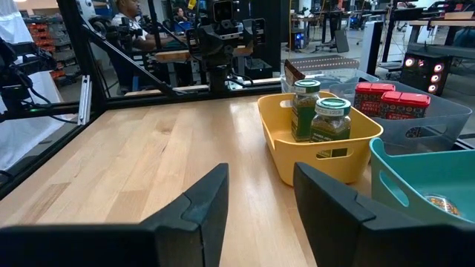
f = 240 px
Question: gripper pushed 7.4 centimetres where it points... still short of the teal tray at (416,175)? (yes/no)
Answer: Yes

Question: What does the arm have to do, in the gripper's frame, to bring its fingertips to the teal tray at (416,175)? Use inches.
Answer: Right by 9.0 inches, then down by 4.2 inches, then forward by 7.1 inches

